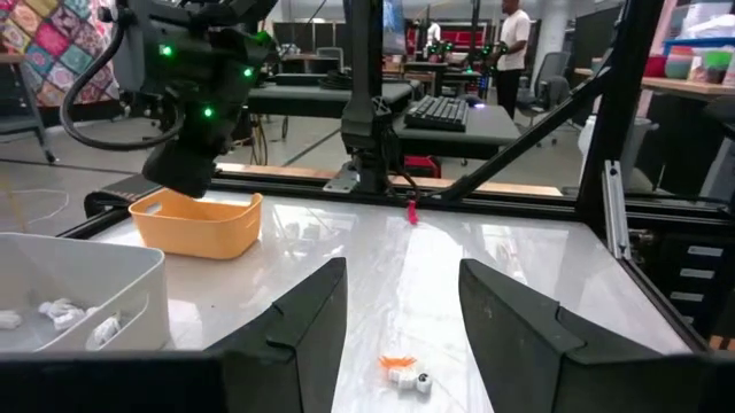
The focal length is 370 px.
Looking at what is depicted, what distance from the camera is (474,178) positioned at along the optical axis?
60.1 cm

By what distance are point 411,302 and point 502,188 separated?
0.384 m

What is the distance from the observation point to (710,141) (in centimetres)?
232.0

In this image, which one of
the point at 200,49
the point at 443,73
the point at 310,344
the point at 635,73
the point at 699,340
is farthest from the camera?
the point at 443,73

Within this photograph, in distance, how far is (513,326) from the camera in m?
0.073

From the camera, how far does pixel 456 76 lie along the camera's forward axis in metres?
3.621

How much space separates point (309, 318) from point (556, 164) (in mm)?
3903

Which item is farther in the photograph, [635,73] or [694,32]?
[694,32]

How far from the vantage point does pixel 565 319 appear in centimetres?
6.9

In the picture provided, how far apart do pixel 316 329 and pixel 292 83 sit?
1139 millimetres

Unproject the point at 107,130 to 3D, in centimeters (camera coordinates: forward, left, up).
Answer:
(468.2, 334.9, 101.4)

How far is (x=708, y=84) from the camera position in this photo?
1626 millimetres

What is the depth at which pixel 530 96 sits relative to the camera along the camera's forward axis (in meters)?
4.477

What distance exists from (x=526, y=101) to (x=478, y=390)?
473.1 centimetres

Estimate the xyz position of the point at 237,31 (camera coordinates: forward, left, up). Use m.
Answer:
(0.341, 0.123, 0.165)

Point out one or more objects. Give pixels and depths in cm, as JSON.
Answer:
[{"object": "orange-and-white trinket", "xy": [404, 375], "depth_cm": 30.0}]

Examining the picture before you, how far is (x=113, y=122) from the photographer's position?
198.07 inches

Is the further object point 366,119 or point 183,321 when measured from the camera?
point 366,119
